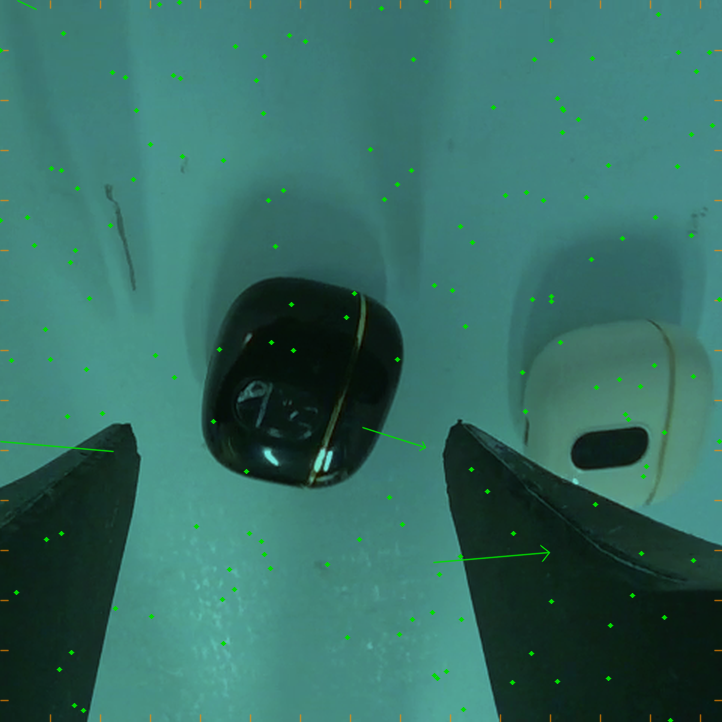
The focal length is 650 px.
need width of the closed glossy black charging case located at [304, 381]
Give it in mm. For the closed glossy black charging case located at [304, 381], the width is 44 mm.
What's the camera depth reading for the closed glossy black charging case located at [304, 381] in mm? Looking through the camera, the closed glossy black charging case located at [304, 381] is about 146 mm away.
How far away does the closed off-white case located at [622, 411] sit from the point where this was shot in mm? From the viewpoint of this photo, the closed off-white case located at [622, 411] is 155 mm away.
